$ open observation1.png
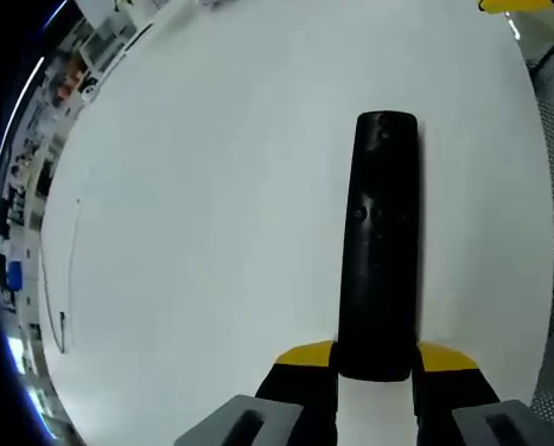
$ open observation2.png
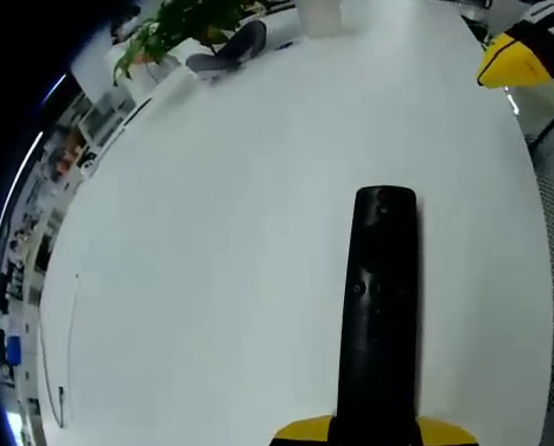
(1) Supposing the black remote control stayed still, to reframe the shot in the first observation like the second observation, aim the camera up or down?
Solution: up
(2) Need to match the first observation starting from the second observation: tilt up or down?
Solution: down
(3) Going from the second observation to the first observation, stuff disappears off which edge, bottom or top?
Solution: top
